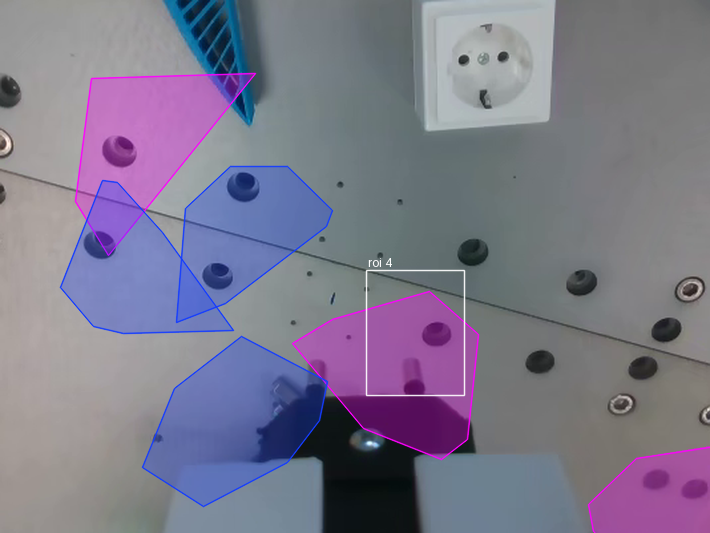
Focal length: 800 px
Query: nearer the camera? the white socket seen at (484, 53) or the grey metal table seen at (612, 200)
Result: The white socket.
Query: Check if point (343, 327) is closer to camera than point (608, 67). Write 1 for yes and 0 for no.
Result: 0
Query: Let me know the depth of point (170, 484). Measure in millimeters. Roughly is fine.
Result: About 564 mm.
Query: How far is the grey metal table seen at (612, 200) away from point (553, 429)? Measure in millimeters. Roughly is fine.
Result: About 168 mm.
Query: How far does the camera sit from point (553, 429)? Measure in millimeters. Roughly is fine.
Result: About 543 mm.
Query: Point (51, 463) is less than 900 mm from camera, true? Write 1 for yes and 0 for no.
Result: 1
